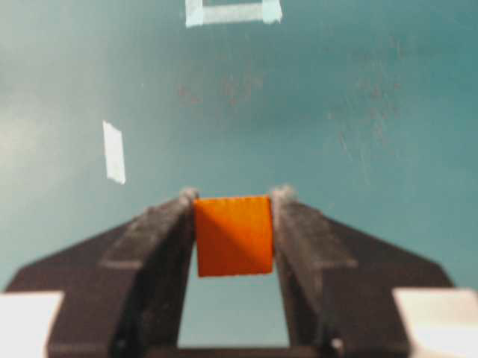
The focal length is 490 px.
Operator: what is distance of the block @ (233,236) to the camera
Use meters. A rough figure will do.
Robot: 0.15 meters.
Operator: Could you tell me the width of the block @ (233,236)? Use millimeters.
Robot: 24 millimeters.
